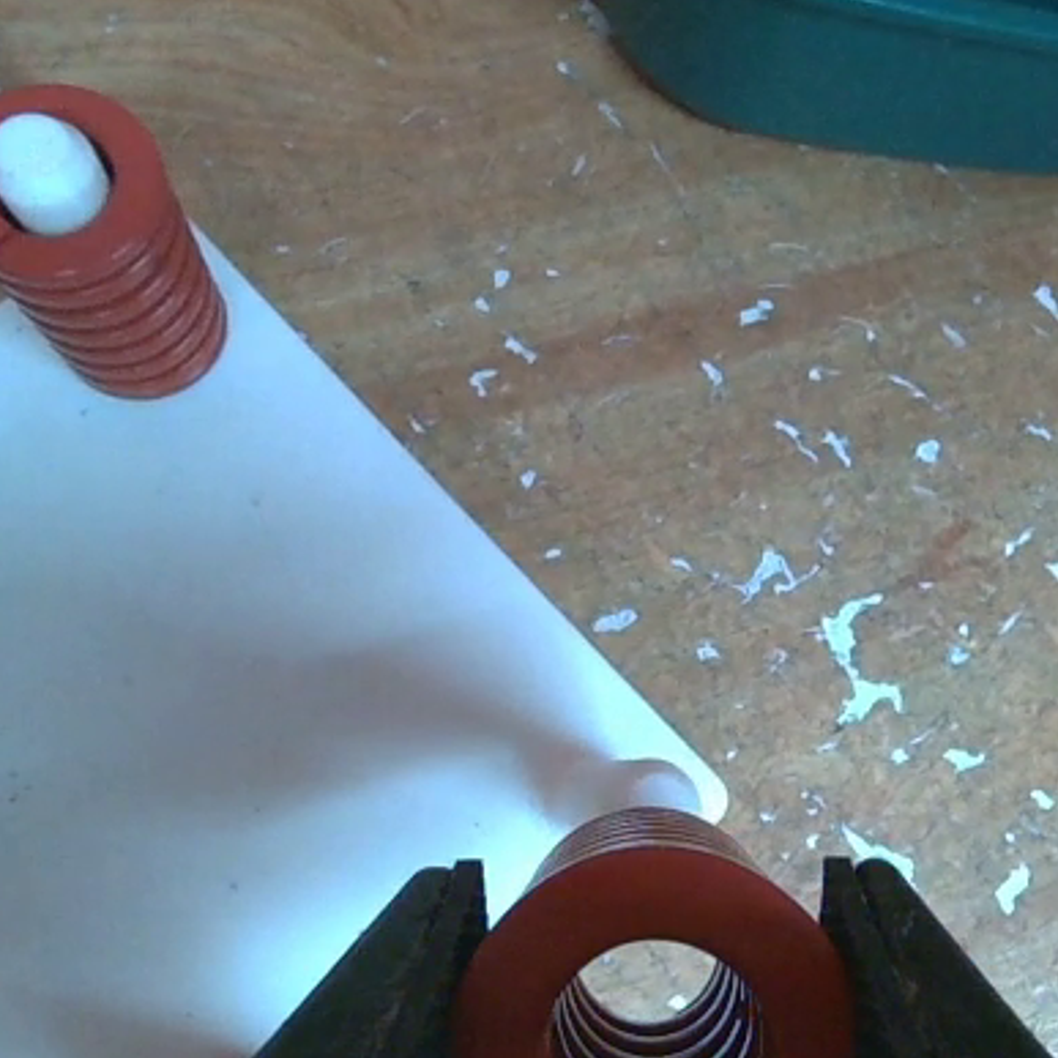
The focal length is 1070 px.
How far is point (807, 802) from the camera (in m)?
0.217
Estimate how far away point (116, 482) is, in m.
0.190
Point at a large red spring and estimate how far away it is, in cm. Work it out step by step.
Location: (124, 296)
Edge pixels: (21, 302), (165, 172)
Apparent size = sqrt((165 - 21)^2 + (302 - 172)^2) = 194 px
True size: about 2.8 cm
Distance = focal length * true size / apparent size = 1070 * 2.8 / 194 = 15.4 cm
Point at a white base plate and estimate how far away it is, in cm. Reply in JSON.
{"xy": [184, 671], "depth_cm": 18.6}
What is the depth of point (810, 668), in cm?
22.3
